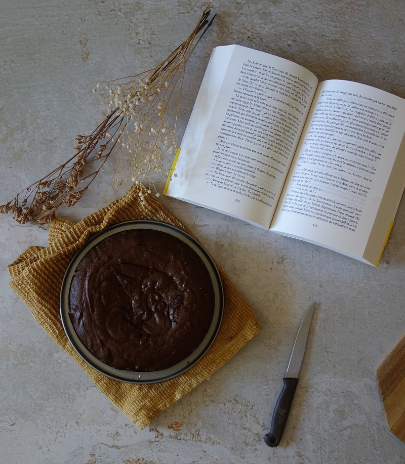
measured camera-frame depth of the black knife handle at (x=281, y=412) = 82.5 centimeters.
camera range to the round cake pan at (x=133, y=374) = 79.7 centimeters.
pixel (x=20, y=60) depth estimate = 85.9 centimeters.
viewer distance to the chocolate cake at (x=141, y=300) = 79.1 centimeters.
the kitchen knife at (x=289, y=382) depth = 82.6 centimeters.
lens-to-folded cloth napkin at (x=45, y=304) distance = 79.8 centimeters.
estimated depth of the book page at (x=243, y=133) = 81.8 centimeters.
